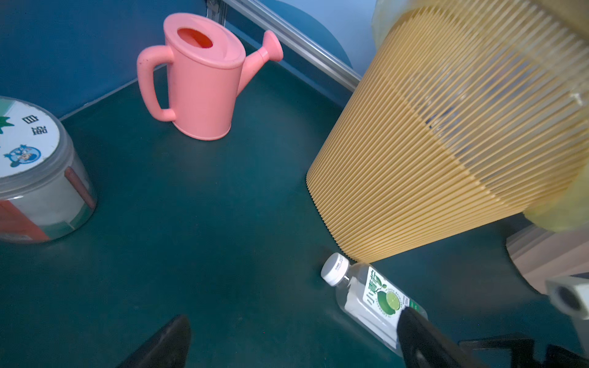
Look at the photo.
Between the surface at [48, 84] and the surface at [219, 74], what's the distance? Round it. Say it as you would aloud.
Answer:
Twenty-two centimetres
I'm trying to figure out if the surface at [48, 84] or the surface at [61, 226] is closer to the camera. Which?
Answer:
The surface at [61, 226]
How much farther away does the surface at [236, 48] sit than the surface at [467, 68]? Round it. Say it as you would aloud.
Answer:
Eleven centimetres
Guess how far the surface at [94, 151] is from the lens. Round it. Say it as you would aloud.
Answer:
Twenty-five centimetres
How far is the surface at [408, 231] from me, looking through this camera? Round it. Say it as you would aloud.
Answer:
Twenty-five centimetres
